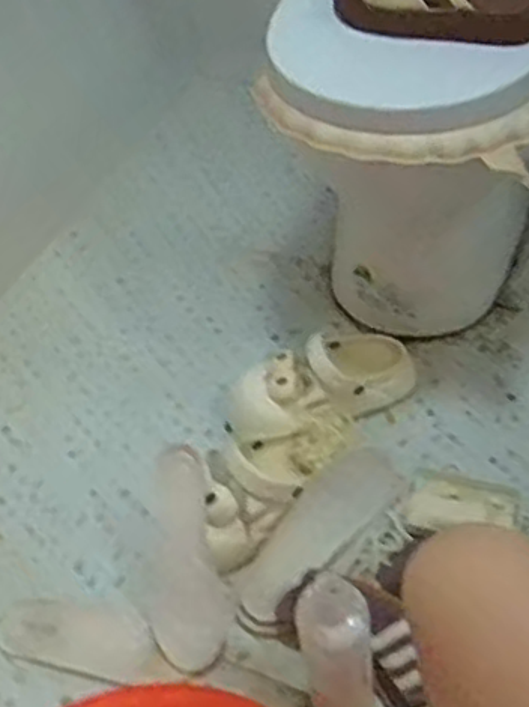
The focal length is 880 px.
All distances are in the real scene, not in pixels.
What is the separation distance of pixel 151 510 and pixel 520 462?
0.433 meters

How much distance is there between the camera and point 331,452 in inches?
39.89

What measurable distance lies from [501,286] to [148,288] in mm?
512

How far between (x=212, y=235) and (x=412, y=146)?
22.61 inches

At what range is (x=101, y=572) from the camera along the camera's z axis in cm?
99.6

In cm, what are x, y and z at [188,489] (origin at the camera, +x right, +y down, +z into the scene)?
(-8.6, 15.0, 102.7)

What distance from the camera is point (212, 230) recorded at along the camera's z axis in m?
1.388

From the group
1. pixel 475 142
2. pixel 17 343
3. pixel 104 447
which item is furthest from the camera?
pixel 17 343

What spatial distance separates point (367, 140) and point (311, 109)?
2.82 inches

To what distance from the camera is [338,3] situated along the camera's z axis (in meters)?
0.939

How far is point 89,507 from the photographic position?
1.058 metres

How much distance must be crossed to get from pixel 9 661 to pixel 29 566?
104mm

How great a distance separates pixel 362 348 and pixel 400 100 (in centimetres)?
31.1

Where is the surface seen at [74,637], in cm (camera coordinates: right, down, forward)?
(-19.5, 28.6, 95.3)

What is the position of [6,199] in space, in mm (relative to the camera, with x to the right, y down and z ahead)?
(-398, -238, 1342)

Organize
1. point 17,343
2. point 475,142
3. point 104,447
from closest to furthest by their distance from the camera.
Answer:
point 475,142 → point 104,447 → point 17,343

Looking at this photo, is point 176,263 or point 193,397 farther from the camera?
point 176,263

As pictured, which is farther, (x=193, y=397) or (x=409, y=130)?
(x=193, y=397)

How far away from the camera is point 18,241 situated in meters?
1.364

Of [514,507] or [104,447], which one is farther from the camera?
[104,447]

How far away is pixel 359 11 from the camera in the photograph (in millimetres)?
929

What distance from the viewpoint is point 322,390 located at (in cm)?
106.2

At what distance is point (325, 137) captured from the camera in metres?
0.870
